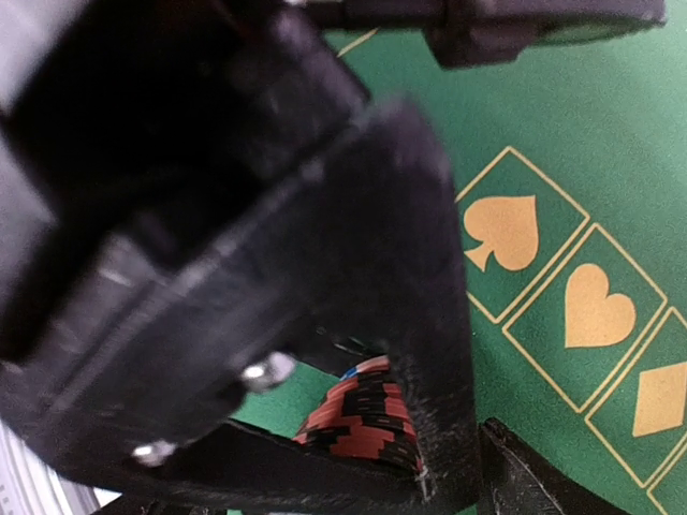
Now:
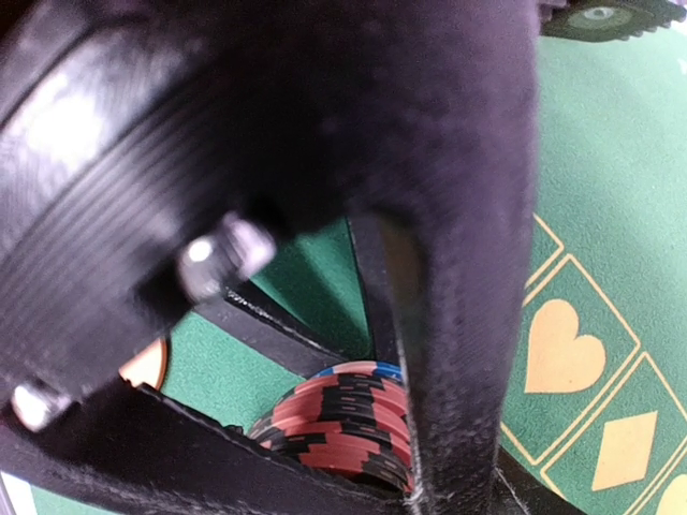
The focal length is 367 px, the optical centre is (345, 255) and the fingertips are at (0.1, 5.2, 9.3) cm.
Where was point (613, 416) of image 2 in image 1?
[647, 367]
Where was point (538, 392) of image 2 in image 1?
[577, 346]
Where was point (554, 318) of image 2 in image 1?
[586, 280]
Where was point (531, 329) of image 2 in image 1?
[567, 292]
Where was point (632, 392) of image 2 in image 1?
[663, 344]
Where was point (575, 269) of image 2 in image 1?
[601, 236]
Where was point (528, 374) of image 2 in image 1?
[567, 331]
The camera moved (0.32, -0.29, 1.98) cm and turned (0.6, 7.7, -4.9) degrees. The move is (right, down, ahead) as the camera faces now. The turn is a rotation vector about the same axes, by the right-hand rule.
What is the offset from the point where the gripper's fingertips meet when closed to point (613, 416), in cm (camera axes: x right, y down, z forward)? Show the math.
In image 1: (647, 367)
Lens distortion: too large to triangulate
Estimated depth ≈ 8.9 cm
Right of the camera ≈ 8.7 cm
Down from the camera ≈ 5.2 cm
Offset = (right, down, depth) - fingertips = (8.7, 5.2, 8.9) - (0.1, 5.2, 9.3) = (8.6, 0.0, -0.4) cm
Between the fingers? no
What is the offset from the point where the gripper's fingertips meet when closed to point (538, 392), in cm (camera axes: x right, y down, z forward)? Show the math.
In image 1: (577, 346)
Lens distortion: too large to triangulate
Estimated depth ≈ 9.5 cm
Right of the camera ≈ 5.9 cm
Down from the camera ≈ 4.1 cm
Offset = (right, down, depth) - fingertips = (5.9, 4.1, 9.5) - (0.1, 5.2, 9.3) = (5.8, -1.1, 0.2) cm
Between the fingers? no
